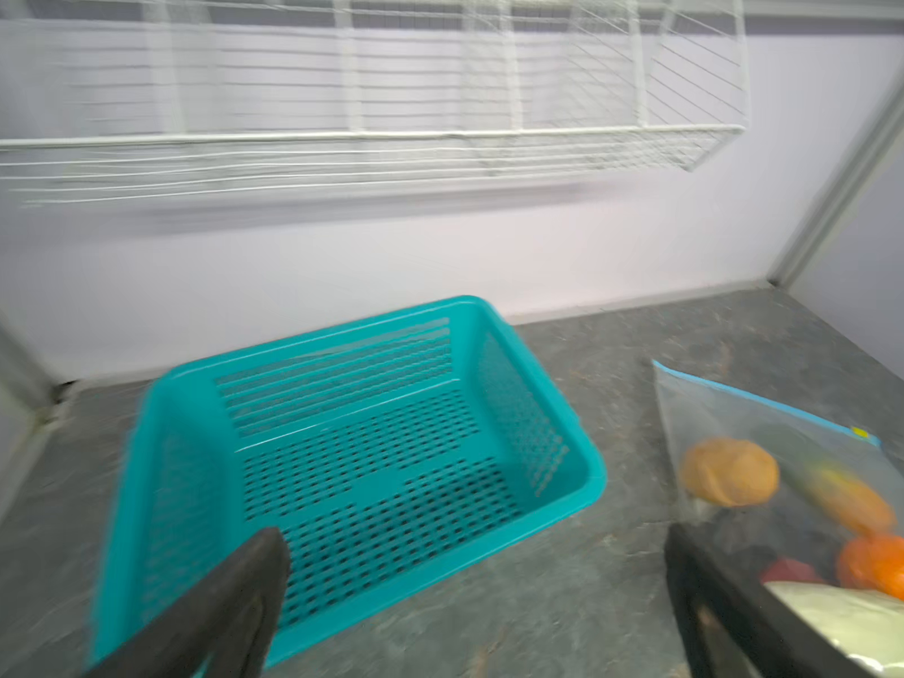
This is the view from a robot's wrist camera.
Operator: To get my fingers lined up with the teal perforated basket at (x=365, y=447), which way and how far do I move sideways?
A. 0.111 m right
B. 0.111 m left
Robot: B.
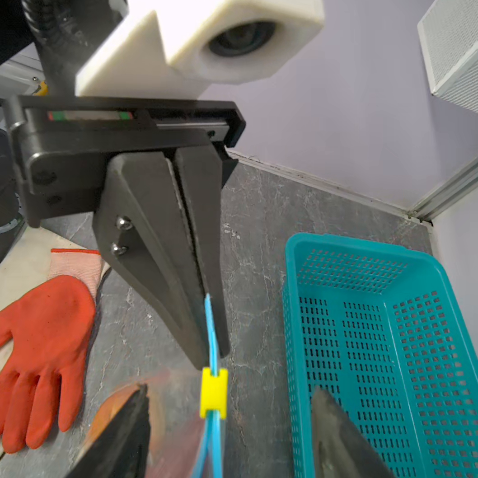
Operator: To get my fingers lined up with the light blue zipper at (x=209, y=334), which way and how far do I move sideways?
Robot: 0.006 m left
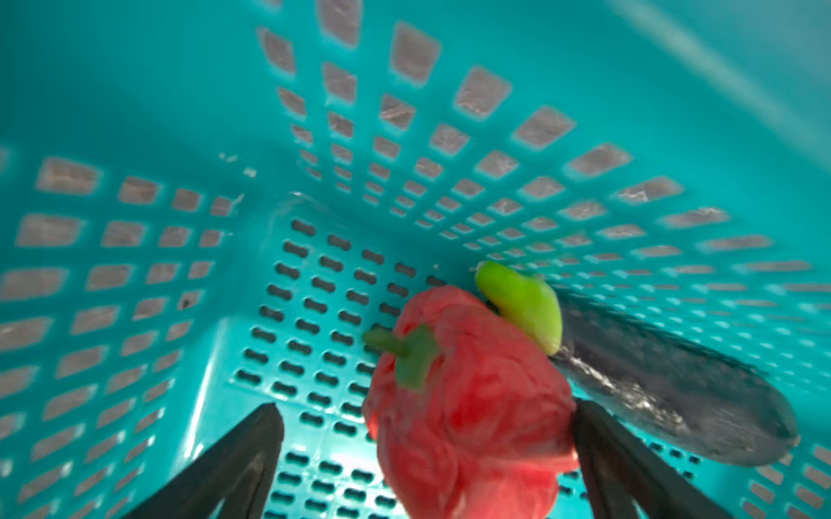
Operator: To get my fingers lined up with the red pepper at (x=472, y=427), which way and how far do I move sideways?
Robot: 0.015 m right
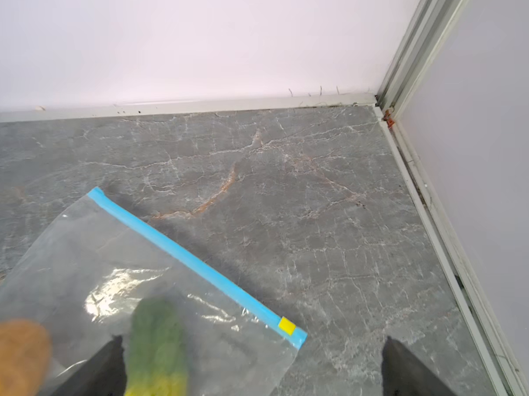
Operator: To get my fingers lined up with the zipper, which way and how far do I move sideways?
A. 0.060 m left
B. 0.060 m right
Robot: A.
